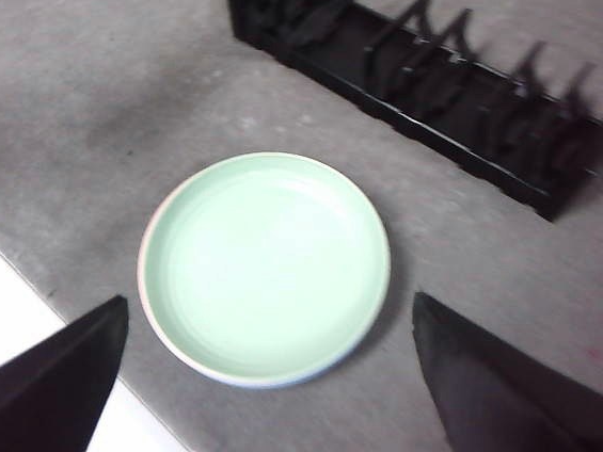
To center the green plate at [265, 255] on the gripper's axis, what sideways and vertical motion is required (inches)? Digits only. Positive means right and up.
[-0.2, -5.2]
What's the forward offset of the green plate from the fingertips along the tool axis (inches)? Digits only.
10.8
